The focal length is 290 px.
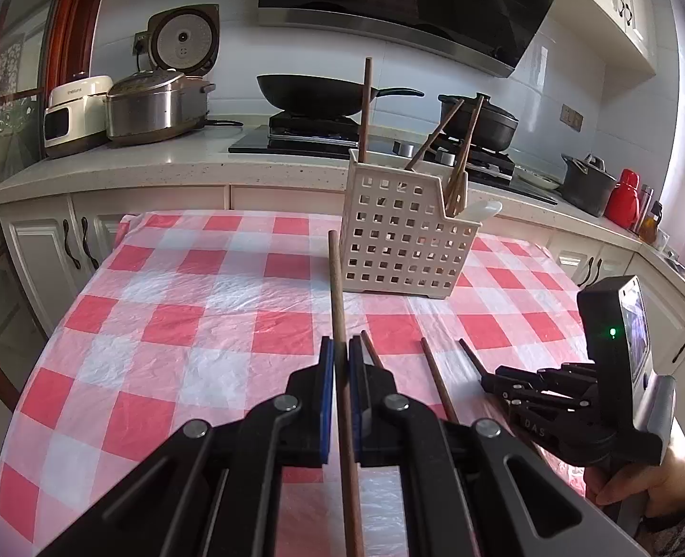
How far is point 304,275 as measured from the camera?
1.157 feet

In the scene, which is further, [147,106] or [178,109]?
[178,109]

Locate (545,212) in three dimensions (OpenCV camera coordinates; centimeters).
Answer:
(45.4, -14.5, 52.9)

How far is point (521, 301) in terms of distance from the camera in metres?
0.371

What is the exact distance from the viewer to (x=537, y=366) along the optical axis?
266mm

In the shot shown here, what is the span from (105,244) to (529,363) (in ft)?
2.491

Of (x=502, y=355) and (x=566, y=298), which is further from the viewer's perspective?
(x=566, y=298)

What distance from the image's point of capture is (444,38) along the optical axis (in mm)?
675

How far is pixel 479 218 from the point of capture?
0.290 metres

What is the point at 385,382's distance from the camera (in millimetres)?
92

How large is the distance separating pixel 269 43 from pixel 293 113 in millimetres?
431

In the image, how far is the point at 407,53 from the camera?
78.7 cm

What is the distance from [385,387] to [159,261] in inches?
13.87

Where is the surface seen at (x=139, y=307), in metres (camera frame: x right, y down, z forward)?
(-0.217, 0.032, 0.258)

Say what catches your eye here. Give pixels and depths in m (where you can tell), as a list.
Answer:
- white basket [405,241]: 0.300 m
- brown chopstick [336,290]
- checked worktop [190,322]: 0.257 m

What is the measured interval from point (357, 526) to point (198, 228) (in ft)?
1.439

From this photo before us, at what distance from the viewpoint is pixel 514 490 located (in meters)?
0.043

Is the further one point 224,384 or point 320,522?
point 224,384
